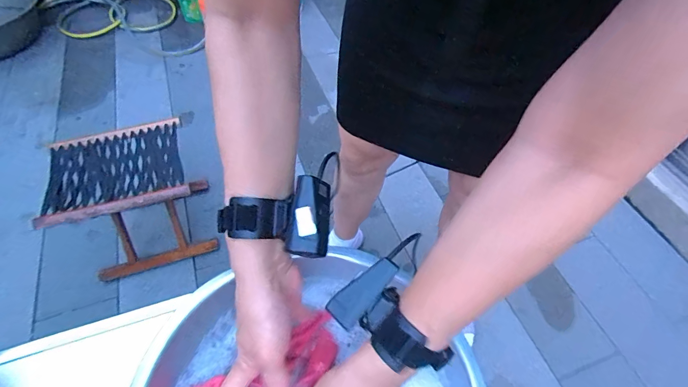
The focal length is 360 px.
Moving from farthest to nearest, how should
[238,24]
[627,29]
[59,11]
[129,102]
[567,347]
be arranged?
[59,11] → [129,102] → [567,347] → [238,24] → [627,29]

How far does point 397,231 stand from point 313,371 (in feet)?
2.90

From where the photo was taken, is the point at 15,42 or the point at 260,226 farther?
the point at 15,42

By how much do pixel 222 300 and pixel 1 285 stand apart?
43.87 inches

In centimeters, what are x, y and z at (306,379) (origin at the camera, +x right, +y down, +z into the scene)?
(-3.8, 18.9, 36.7)

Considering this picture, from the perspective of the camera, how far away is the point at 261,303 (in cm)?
30.2

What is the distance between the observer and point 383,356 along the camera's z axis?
0.915 ft

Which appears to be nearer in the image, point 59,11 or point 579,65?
point 579,65

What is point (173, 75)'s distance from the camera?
171.7 cm

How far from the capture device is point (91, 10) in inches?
80.18

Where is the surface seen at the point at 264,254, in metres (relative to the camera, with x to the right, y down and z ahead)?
(-0.069, 0.052, 0.310)

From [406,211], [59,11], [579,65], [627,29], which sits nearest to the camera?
[627,29]

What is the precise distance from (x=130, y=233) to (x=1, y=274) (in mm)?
407

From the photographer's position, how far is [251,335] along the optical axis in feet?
1.01

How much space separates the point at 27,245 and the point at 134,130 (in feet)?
1.79

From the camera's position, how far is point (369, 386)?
28.4 cm

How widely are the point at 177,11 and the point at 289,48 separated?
6.754ft

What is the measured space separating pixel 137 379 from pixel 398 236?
3.191ft

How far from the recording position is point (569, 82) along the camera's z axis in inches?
8.67

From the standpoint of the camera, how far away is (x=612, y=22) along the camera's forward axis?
0.640 feet

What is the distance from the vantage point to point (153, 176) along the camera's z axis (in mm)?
896

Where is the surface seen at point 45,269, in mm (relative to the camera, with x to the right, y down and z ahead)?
(-868, 220, 1048)

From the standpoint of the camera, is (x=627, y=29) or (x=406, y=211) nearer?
(x=627, y=29)
